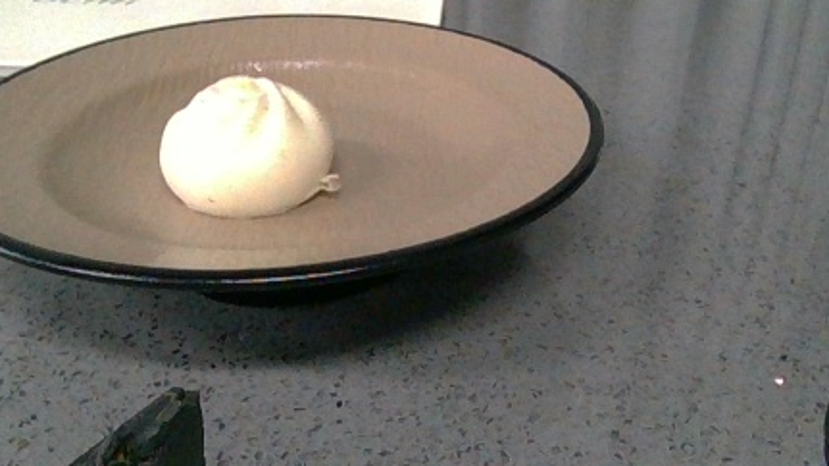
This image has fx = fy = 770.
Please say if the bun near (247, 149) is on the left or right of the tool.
left
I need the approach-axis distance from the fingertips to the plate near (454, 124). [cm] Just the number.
21.4
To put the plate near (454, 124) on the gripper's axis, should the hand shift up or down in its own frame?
down
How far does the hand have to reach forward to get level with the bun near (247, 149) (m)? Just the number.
0.141
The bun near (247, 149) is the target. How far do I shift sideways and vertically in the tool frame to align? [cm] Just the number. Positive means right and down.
(-6.6, 2.4)
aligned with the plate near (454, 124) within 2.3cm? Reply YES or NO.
NO.
